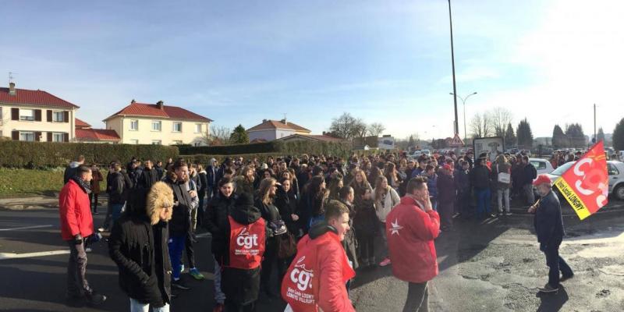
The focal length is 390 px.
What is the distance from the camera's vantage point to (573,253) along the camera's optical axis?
24.9 feet

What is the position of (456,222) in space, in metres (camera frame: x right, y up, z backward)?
(4.14, -1.91, -11.09)

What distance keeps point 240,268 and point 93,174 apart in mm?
11190

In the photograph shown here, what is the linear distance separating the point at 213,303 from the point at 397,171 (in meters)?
7.90

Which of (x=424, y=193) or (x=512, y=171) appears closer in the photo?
(x=424, y=193)

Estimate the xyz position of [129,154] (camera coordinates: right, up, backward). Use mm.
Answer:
(-11505, 123, -24375)

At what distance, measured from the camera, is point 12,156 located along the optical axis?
19953 mm

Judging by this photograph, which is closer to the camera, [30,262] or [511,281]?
[511,281]

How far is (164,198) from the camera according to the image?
3.60 metres

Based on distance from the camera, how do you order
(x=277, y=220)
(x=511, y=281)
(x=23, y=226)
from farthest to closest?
1. (x=23, y=226)
2. (x=511, y=281)
3. (x=277, y=220)

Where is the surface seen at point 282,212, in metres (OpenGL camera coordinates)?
(-0.46, -0.89, -6.11)

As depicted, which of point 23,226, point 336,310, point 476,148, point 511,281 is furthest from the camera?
point 476,148

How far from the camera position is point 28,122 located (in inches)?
1735

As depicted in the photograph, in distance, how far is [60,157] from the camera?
71.2ft

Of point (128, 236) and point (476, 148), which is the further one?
point (476, 148)

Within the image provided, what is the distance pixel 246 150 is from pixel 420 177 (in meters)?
29.4

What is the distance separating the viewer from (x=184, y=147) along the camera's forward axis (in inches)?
1382

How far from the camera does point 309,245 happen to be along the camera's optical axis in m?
2.86

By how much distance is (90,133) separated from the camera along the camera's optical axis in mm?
50875

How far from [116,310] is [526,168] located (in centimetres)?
1268

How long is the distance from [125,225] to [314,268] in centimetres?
169

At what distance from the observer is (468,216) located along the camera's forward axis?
11594mm

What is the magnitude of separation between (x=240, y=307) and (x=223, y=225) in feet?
2.74
